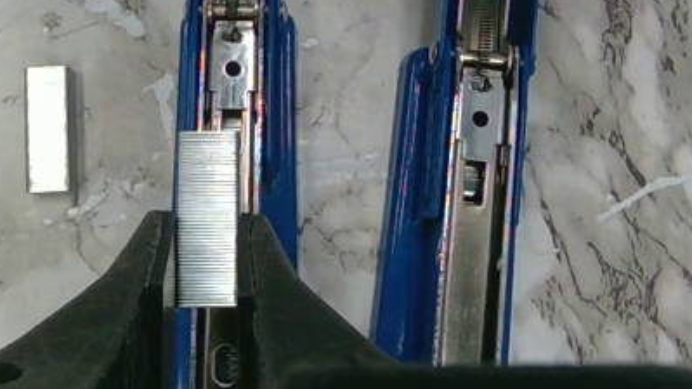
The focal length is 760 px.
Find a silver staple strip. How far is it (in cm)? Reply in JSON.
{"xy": [203, 146], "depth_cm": 14.9}
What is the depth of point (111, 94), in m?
0.215
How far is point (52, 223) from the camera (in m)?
0.211
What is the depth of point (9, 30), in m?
0.219
